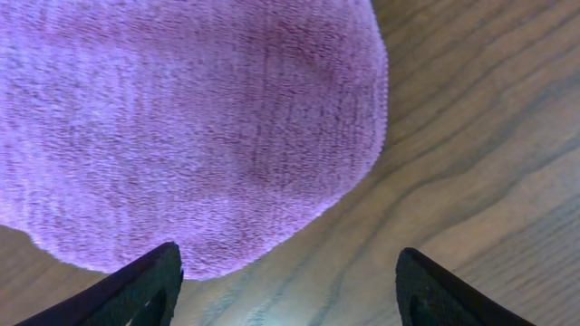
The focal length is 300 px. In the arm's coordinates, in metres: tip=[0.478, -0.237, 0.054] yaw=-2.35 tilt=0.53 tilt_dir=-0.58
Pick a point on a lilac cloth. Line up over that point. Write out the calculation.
Lilac cloth: at (194, 108)
Where the gripper would land: (301, 237)
Offset right in the picture: about -0.046 m
Offset up in the picture: about 0.062 m
Picture right, in the arm's axes = (cos(yaw), sin(yaw)) = (cos(-2.35), sin(-2.35)) = (-0.703, -0.711)
Picture up, in the arm's axes = (-sin(yaw), cos(yaw)) = (0.711, -0.703)
Move = offset right * picture right + offset up * picture up = -0.046 * (-0.703, -0.711) + 0.062 * (0.711, -0.703) = (0.076, -0.011) m
Goal = tip + move = (0.478, -0.237) + (0.076, -0.011) = (0.554, -0.248) m
Length of the move = sqrt(0.076^2 + (-0.011)^2) = 0.077 m
Lined up before the move (within 0.02 m)? 0.077 >= 0.02, so no
